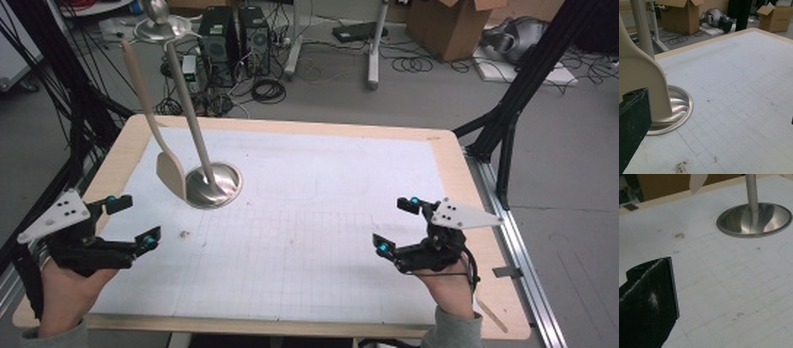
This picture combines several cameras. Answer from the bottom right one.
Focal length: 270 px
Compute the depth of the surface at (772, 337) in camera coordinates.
That's 28.5 cm.
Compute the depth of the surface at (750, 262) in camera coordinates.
That's 41.2 cm.
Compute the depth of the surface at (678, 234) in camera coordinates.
That's 53.3 cm.
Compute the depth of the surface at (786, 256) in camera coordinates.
That's 40.8 cm.
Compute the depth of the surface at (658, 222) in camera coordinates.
That's 59.6 cm.
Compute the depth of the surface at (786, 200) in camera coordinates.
That's 59.0 cm.
